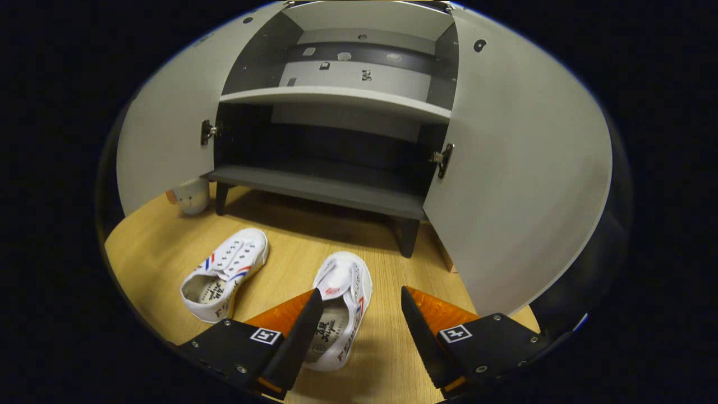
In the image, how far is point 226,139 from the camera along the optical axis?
1.020ft

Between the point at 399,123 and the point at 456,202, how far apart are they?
364 mm

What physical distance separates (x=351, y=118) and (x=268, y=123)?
0.27 metres

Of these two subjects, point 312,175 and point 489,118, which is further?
point 312,175

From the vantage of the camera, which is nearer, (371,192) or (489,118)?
(489,118)

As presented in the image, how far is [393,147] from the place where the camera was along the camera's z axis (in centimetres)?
49.3

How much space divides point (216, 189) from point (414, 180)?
0.49 meters

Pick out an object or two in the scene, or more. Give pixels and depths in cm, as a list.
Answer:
- open shoe cabinet [319,185]: 31.6 cm
- wood floor [291,236]: 33.4 cm

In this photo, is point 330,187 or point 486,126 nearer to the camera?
point 486,126

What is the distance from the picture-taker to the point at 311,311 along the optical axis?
103 mm

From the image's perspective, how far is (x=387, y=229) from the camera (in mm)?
434

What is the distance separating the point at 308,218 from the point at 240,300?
0.26 meters

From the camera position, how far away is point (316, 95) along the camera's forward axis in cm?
24.3

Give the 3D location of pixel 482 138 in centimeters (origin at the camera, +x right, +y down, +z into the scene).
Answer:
(14.4, -9.1, 16.0)

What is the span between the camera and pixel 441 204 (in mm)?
247

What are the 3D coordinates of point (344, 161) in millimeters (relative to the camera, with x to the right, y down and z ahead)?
(-47, -153, 519)

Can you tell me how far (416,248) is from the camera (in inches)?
15.07

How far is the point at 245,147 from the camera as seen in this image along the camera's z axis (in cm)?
40.4
